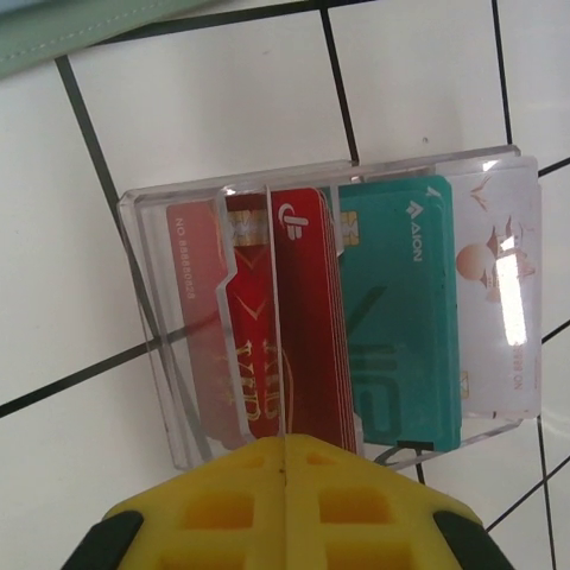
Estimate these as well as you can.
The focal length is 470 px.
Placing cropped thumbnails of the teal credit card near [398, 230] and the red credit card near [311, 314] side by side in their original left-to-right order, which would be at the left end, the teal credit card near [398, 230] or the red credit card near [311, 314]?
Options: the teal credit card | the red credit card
the red credit card
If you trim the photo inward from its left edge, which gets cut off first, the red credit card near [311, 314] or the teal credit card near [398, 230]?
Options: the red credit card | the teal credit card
the red credit card
